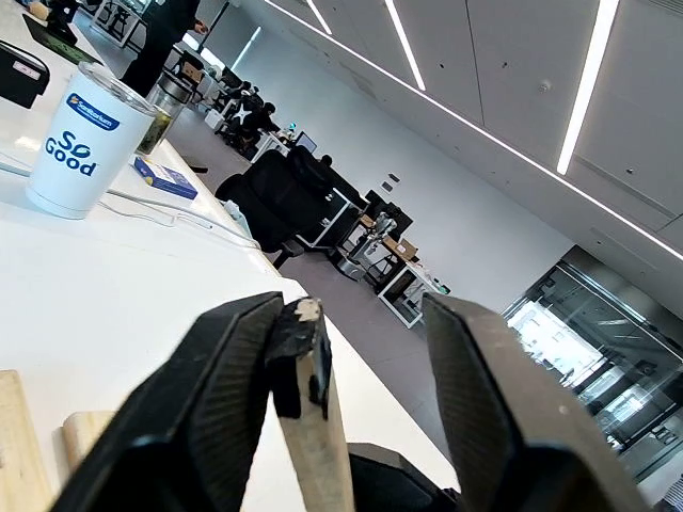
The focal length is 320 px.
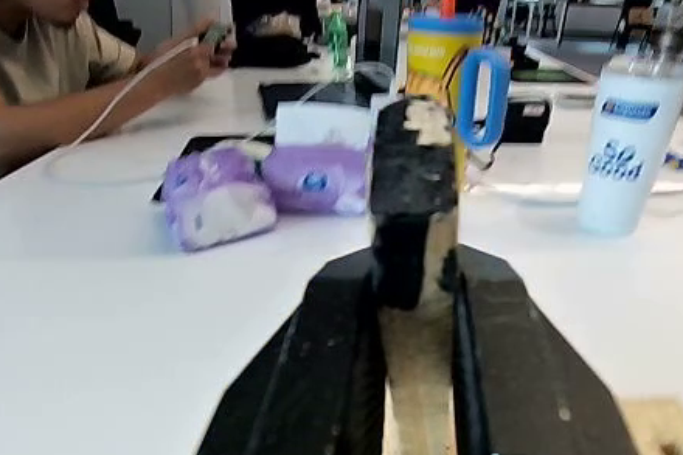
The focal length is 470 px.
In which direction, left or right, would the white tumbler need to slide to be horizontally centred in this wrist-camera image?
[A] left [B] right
A
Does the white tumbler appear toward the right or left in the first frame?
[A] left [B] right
A
